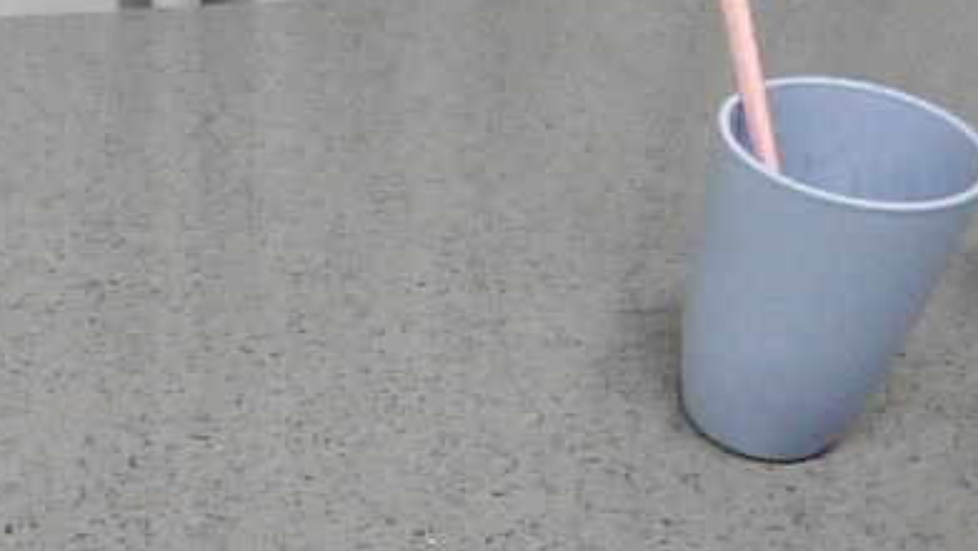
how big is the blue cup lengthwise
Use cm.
11.8 cm
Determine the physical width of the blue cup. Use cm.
6.9 cm
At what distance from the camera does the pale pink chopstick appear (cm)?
37.2 cm
